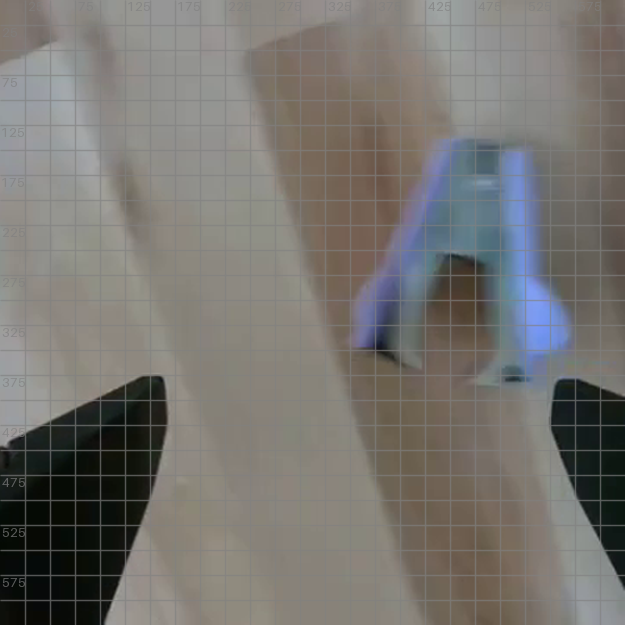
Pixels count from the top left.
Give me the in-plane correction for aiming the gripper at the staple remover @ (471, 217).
0.02 m right, 0.03 m up

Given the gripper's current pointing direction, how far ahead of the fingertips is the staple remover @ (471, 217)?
0.03 m

